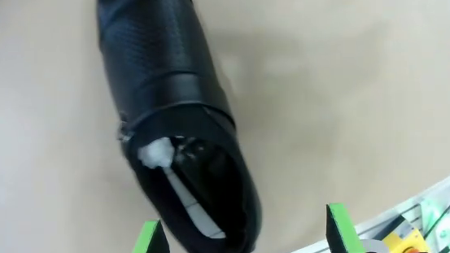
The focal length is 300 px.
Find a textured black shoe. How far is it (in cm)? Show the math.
Pixel: (135, 34)
Endpoints: (121, 127), (224, 92)
Apparent size = √((224 − 121)² + (127 − 92)²) = 109 px
Real size ≈ 7.1 cm
Depth = focal length × real size ÷ apparent size = 300 × 7.1 ÷ 109 = 19.5 cm
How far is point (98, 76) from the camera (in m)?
0.243
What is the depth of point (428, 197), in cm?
44.4
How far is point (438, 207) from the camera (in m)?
0.441
